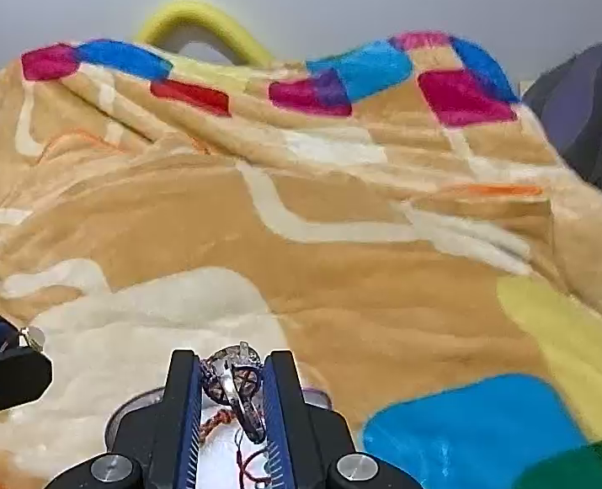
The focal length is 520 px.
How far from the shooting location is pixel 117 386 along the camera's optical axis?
0.886 ft

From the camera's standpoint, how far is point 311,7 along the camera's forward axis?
1.311 meters

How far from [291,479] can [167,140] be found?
458 millimetres

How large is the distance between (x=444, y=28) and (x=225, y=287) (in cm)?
126.8

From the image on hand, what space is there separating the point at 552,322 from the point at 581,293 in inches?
6.79

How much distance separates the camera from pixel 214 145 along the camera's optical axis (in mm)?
580

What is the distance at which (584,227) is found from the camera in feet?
1.423

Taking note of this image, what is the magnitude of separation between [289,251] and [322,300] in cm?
4.3

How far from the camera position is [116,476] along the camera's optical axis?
0.235 ft

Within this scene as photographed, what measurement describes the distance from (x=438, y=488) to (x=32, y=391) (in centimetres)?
16.8

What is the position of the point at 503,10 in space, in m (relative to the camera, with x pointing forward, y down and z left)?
(1.275, -0.641, -0.588)

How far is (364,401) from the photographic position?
0.823 feet

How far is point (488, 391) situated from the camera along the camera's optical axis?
24.4 cm

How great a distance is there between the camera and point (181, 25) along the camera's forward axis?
1324 mm

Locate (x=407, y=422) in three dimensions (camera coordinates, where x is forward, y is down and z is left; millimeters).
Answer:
(236, 85, -53)

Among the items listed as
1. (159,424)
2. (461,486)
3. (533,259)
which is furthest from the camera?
(533,259)

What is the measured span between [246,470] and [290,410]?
0.415 ft

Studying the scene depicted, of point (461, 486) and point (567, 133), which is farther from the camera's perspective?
point (567, 133)

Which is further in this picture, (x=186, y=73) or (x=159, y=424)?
(x=186, y=73)

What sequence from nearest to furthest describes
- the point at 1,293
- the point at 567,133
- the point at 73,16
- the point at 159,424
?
the point at 159,424, the point at 1,293, the point at 567,133, the point at 73,16

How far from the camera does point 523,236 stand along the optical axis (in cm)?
41.6

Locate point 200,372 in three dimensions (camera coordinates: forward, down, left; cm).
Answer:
(11.3, 2.9, 2.2)
